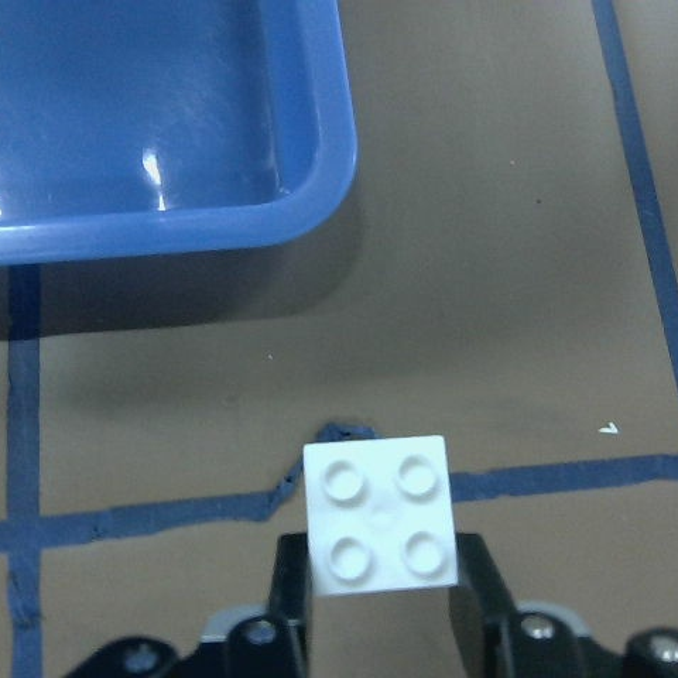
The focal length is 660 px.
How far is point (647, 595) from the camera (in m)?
0.228
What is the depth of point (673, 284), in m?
0.258
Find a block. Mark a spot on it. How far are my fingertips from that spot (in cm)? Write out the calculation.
Where the fingertips would meet: at (380, 575), depth ≈ 16.0 cm
Block: at (380, 526), depth ≈ 14.3 cm
Forward = object depth − fingertip depth = 14.3 − 16.0 = -1.7 cm
Right of the fingertips ≈ -0.1 cm
Down from the fingertips ≈ -1.7 cm
Total distance = √(forward² + right² + down²) = √((-1.7)² + (-0.1)² + (-1.7)²) = 2.4 cm
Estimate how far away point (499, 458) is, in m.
0.233
